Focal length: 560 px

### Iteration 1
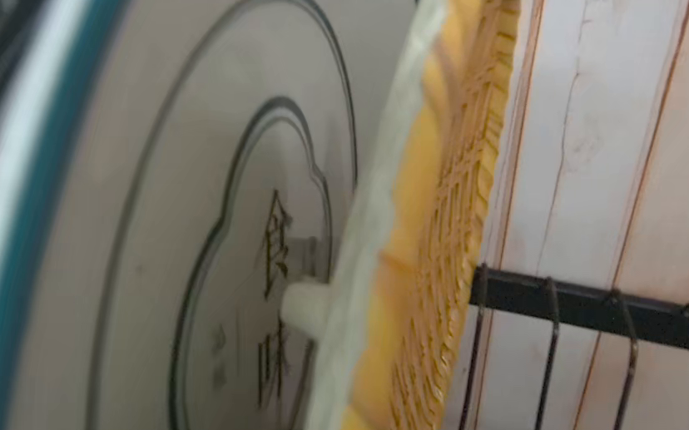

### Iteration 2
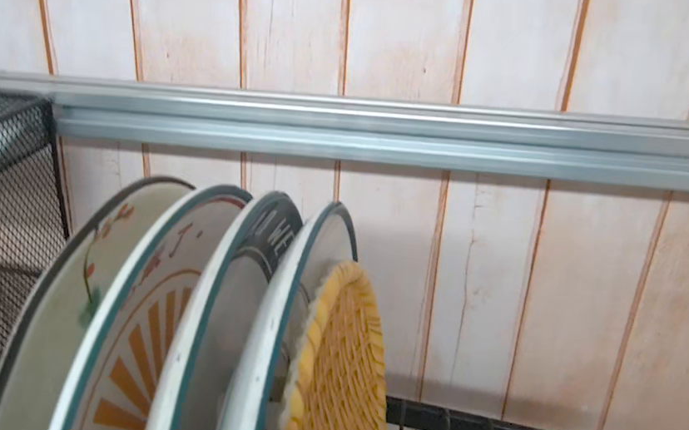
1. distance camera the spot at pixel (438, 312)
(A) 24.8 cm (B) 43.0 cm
(B)
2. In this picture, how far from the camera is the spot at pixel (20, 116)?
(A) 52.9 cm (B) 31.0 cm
(B)
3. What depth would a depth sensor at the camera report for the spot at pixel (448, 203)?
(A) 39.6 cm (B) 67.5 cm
(A)
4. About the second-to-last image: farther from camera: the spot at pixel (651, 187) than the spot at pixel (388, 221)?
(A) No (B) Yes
(B)
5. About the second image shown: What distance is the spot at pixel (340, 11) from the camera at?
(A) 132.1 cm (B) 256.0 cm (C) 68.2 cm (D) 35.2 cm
(D)
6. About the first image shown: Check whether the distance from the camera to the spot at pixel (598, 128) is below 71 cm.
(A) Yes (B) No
(A)
